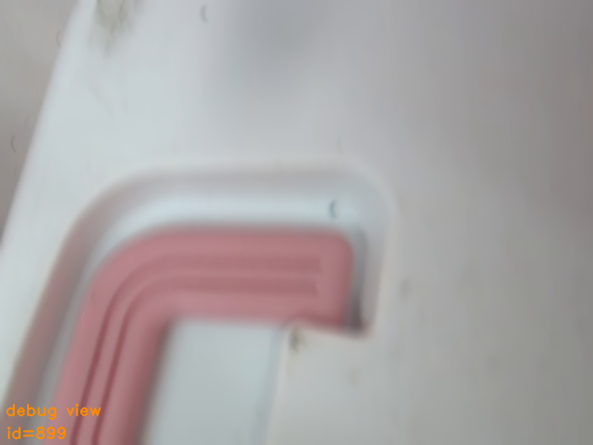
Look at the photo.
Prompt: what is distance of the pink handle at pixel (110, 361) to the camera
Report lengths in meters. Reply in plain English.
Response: In this image, the depth of the pink handle at pixel (110, 361) is roughly 0.092 meters.

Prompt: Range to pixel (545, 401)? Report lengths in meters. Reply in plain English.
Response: Relative to the camera, pixel (545, 401) sits at a depth of 0.092 meters.

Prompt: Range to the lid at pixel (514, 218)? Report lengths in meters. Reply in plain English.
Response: The z-distance from the camera to the lid at pixel (514, 218) is 0.103 meters.

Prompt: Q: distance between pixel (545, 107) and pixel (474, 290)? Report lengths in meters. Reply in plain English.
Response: The Euclidean distance from pixel (545, 107) to pixel (474, 290) measures 0.035 meters.

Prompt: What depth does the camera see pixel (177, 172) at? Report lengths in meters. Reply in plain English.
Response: Pixel (177, 172) appears at a camera distance of 0.101 meters.

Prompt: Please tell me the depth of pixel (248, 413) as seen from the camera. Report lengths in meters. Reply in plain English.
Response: Seen from the camera, pixel (248, 413) lies at a depth of 0.091 meters.

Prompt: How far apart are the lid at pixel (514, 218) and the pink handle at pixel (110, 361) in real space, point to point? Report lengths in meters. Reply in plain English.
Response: Straight-line distance, the lid at pixel (514, 218) to the pink handle at pixel (110, 361): 0.077 meters.

